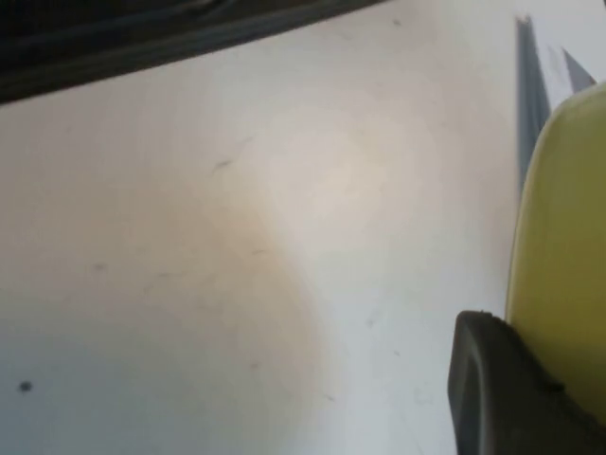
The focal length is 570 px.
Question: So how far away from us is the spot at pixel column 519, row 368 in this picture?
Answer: roughly 8.9 cm

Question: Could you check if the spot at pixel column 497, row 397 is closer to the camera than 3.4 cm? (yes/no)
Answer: no

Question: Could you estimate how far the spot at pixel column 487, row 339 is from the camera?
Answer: roughly 9.8 cm

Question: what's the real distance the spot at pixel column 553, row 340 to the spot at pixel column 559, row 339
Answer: roughly 0.1 cm

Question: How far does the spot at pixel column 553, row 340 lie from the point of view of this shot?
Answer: roughly 9.2 cm

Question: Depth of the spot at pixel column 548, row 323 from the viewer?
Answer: roughly 9.3 cm

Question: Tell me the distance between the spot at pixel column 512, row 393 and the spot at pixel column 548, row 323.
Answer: roughly 1.8 cm

